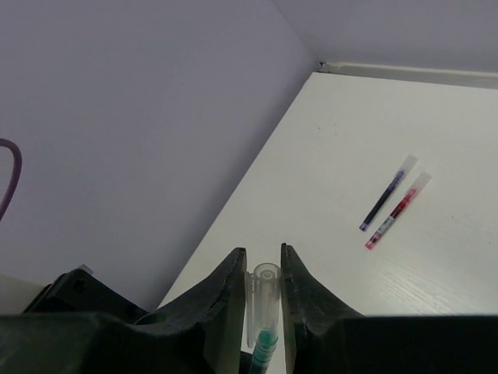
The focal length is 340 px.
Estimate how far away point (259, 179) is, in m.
0.735
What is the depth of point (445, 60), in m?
0.546
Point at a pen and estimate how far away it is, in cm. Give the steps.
Position in the image: (422, 180)
Edges: (367, 246), (427, 175)
Span in the image = sqrt((427 - 367)^2 + (246 - 175)^2) = 93 px
Physical span ≈ 13.8 cm
Depth = focal length * physical span / span in the image = 340 * 13.8 / 93 = 50.5 cm
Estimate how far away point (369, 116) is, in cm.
61.7
